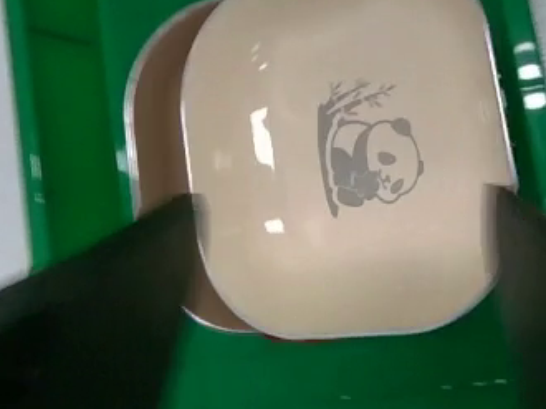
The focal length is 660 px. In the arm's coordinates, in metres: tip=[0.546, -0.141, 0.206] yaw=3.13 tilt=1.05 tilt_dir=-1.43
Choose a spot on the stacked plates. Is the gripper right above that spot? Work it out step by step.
Stacked plates: at (156, 115)
Spot straight below the gripper: (454, 211)
Gap right in the image ~ -0.121 m
Gap up in the image ~ 0.044 m
Image right, in the arm's axes = (cos(yaw), sin(yaw)) = (cos(3.13), sin(3.13)) = (-1.000, 0.012)
Image up, in the arm's axes = (-sin(yaw), cos(yaw)) = (-0.012, -1.000)
Move = gap right * image right + gap up * image up = -0.121 * (-1.000, 0.012) + 0.044 * (-0.012, -1.000) = (0.120, -0.045) m
Target = tip + move = (0.546, -0.141) + (0.120, -0.045) = (0.666, -0.186) m
Length of the move = sqrt(0.120**2 + (-0.045)**2) = 0.128 m
Lined up (within 0.02 m)? 0.128 >= 0.02, so no
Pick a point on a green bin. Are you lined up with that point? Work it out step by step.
Green bin: at (48, 47)
Spot straight below the gripper: (454, 211)
Gap right in the image ~ -0.194 m
Gap up in the image ~ 0.084 m
Image right, in the arm's axes = (cos(yaw), sin(yaw)) = (cos(3.13), sin(3.13)) = (-1.000, 0.012)
Image up, in the arm's axes = (-sin(yaw), cos(yaw)) = (-0.012, -1.000)
Move = gap right * image right + gap up * image up = -0.194 * (-1.000, 0.012) + 0.084 * (-0.012, -1.000) = (0.193, -0.086) m
Target = tip + move = (0.546, -0.141) + (0.193, -0.086) = (0.739, -0.227) m
Length of the move = sqrt(0.193**2 + (-0.086)**2) = 0.211 m
Lined up (within 0.02 m)? 0.211 >= 0.02, so no
